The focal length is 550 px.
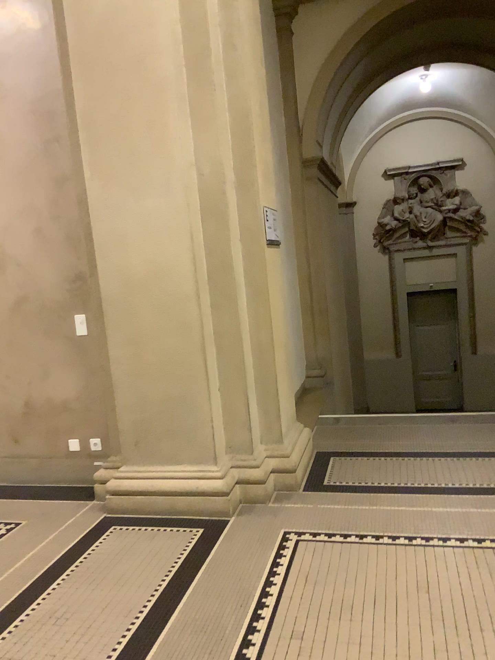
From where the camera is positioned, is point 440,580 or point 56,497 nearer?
point 440,580

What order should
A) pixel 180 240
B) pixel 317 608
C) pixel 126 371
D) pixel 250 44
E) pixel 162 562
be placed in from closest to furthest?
1. pixel 317 608
2. pixel 162 562
3. pixel 180 240
4. pixel 126 371
5. pixel 250 44

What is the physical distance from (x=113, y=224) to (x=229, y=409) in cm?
135

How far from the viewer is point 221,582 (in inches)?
99.8

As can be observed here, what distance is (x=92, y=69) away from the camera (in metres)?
3.18

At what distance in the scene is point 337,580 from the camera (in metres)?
2.48

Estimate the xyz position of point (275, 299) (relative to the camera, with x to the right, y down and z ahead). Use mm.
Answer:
(197, -158, 3662)

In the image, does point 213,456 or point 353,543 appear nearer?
point 353,543

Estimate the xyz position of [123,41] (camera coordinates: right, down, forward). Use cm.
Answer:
(-70, -161, 313)

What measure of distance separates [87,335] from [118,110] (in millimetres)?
1527

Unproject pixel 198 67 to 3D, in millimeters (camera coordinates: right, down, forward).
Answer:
(-283, -1516, 3246)

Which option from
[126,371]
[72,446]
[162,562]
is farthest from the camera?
[72,446]

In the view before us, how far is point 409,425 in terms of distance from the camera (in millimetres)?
4578

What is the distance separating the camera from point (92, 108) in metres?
3.21

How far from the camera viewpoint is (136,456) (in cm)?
342

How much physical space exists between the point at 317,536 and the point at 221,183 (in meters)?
2.08

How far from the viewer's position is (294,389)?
409cm

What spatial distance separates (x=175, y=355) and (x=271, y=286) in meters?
0.77

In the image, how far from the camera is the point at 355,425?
4742 mm

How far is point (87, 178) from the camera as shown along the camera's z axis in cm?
328

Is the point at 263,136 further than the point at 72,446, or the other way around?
the point at 72,446

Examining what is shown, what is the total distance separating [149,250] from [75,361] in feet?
3.80

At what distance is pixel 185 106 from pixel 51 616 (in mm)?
2691
